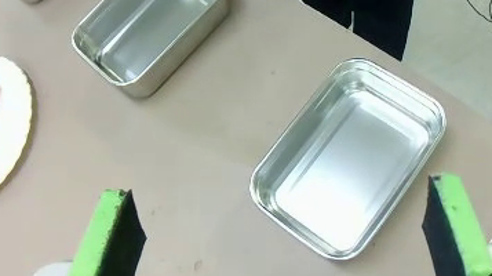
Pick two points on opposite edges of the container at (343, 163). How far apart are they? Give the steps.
Actual size ≈ 18.4 cm
Edge pixels: (292, 232), (404, 82)
Size in pixels = sqrt((404 - 292)^2 + (232 - 82)^2) = 187 px
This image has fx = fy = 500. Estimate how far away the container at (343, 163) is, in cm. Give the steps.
Depth = focal length * actual size / size in pixels = 500 * 18.4 / 187 = 49.2 cm
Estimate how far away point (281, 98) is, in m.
0.55
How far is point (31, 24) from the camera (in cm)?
67.2
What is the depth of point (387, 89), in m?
0.49
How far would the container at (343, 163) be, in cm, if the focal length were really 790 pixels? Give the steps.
Depth = focal length * actual size / size in pixels = 790 * 18.4 / 187 = 77.7 cm
